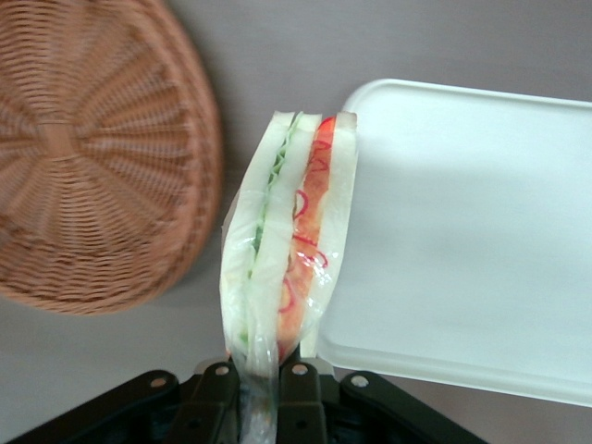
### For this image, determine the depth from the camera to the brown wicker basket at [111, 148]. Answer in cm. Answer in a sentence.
In this image, the depth of the brown wicker basket at [111, 148] is roughly 30.2 cm.

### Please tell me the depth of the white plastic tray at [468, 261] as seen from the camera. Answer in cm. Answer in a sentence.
The white plastic tray at [468, 261] has a depth from the camera of 31.4 cm.

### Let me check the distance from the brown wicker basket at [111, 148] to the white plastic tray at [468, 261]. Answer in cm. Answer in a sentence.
Measured point to point, the brown wicker basket at [111, 148] and the white plastic tray at [468, 261] are 32.3 cm apart.

